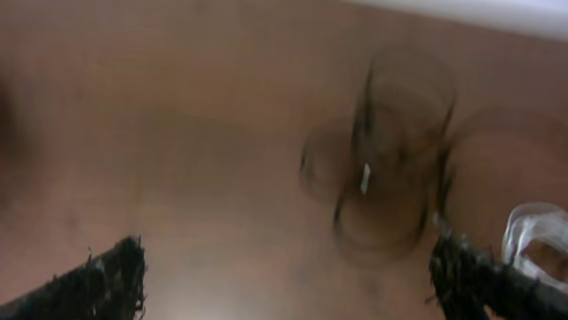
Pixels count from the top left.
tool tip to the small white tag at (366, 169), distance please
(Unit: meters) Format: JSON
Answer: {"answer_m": 0.364}
